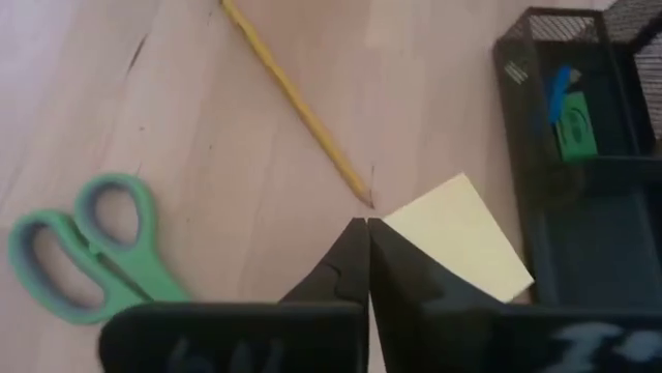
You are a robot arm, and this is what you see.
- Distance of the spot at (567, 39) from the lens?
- Somewhere near 9.2 in.
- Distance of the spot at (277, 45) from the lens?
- Somewhere near 9.0 in.
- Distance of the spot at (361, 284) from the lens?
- Somewhere near 2.6 in.
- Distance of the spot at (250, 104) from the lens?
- Somewhere near 8.5 in.
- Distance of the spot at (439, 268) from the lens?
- Somewhere near 2.8 in.
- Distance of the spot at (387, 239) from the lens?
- Somewhere near 3.4 in.
